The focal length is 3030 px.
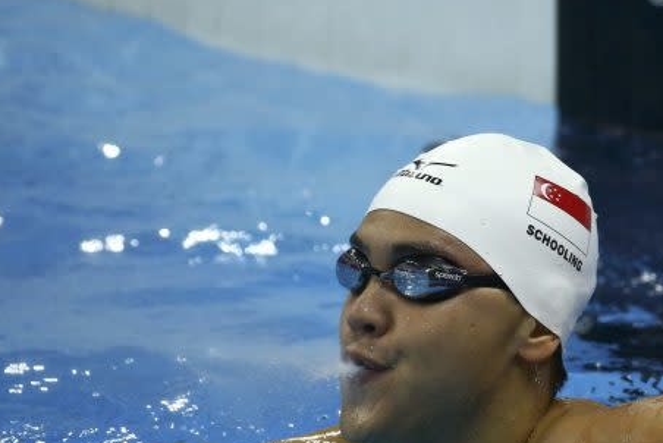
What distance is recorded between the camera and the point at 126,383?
9.09 m

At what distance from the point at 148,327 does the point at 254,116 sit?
16.2ft

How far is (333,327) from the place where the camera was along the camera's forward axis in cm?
1064

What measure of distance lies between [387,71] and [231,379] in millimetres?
7407

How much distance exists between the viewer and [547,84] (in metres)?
16.1

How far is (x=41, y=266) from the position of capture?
37.7ft

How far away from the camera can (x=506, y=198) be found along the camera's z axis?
598cm

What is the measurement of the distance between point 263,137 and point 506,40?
6.47 feet

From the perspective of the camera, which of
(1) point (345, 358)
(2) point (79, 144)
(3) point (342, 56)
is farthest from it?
(3) point (342, 56)

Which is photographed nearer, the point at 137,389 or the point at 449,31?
the point at 137,389

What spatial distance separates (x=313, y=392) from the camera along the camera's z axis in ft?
29.7

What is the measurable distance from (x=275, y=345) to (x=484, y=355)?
14.0 ft

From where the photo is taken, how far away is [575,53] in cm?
1581

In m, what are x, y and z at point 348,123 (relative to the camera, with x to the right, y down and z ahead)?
(0.09, -0.49, 15.32)

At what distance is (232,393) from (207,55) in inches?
313

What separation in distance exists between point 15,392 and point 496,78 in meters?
7.74

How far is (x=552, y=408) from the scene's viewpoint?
6.12 m

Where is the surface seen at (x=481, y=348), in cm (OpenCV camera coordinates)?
(29, 25, 586)

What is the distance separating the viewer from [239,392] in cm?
904

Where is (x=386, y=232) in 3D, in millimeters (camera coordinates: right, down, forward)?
(108, 22, 5957)

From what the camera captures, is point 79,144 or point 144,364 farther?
point 79,144

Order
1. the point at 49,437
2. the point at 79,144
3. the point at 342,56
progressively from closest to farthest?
the point at 49,437, the point at 79,144, the point at 342,56

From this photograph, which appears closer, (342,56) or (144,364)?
(144,364)
